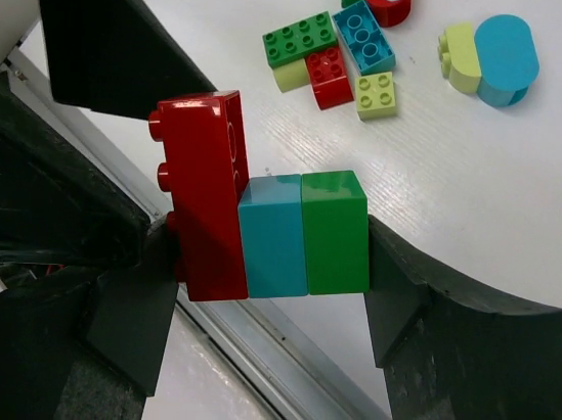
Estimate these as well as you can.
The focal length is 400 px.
Relative to the dark green brick near <335, 205>, is the red lego near <199, 128> on the left or the right in the image?
Left.

is the red lego near <199, 128> down or up from the teal-blue lego near <271, 200> in the frame
Up.

Does the teal-blue lego near <271, 200> measure over 3.5 cm across?
Nope.

How do I get the dark green brick near <335, 205> to the location of the teal-blue lego near <271, 200>? Answer in camera directions: left/right, up/down, forward/back.
Left 1.8 cm, up 0.1 cm and forward 0.3 cm.

Is the dark green brick near <335, 205> skinnier than 4 cm?
Yep.

